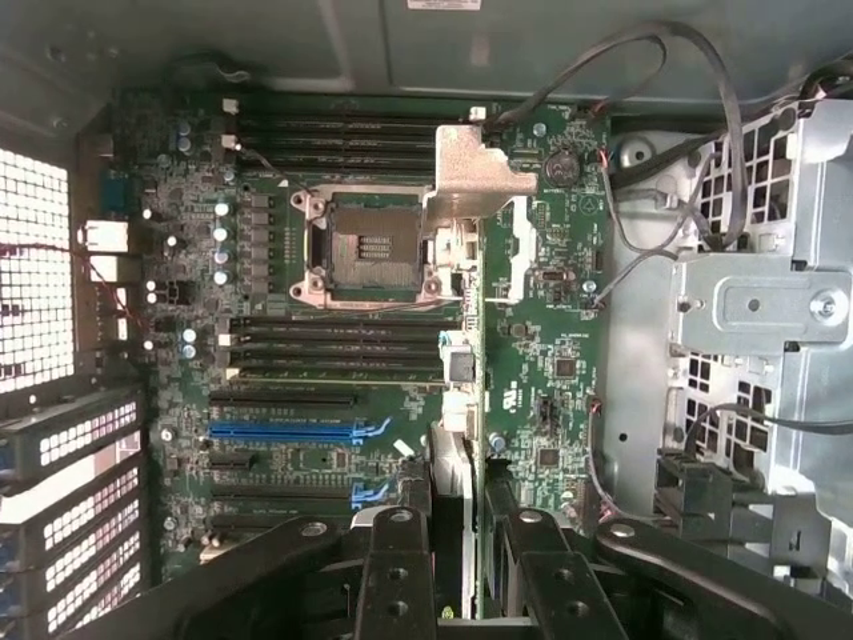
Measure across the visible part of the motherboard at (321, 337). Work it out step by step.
Real size: about 28.3 cm
Edge pixels: (145, 335), (598, 341)
Size in pixels = sqrt((598 - 145)^2 + (341 - 335)^2) = 453 px
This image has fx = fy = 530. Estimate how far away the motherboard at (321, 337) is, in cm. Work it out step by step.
Distance from the camera = focal length * real size / size in pixels = 530 * 28.3 / 453 = 33.1 cm
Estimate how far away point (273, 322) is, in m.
0.324
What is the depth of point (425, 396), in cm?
33.4
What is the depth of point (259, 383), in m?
0.328
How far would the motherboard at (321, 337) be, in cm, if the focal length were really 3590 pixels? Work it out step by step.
Distance from the camera = focal length * real size / size in pixels = 3590 * 28.3 / 453 = 224.3 cm
